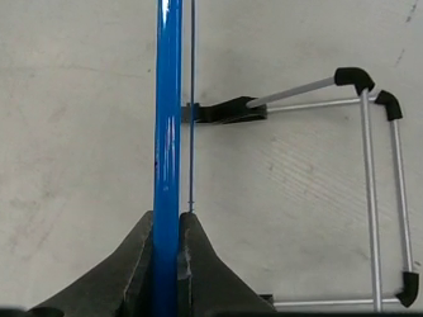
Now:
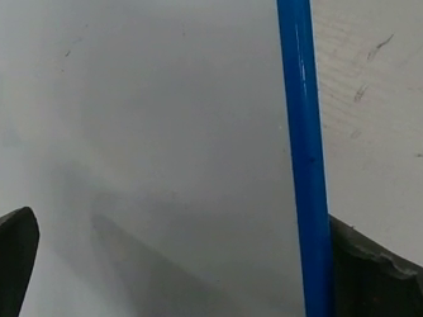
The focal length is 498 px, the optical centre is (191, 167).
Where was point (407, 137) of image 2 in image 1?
out of view
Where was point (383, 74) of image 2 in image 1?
out of view
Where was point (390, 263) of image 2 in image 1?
on the gripper
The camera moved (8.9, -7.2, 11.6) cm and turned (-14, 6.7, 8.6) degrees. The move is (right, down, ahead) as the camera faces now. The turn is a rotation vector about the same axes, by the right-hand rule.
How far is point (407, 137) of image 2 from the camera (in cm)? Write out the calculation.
In image 1: out of view, so can't triangulate
Estimated depth ≈ 25.4 cm
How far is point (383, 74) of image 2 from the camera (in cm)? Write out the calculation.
In image 1: out of view, so can't triangulate
Estimated depth ≈ 24.9 cm
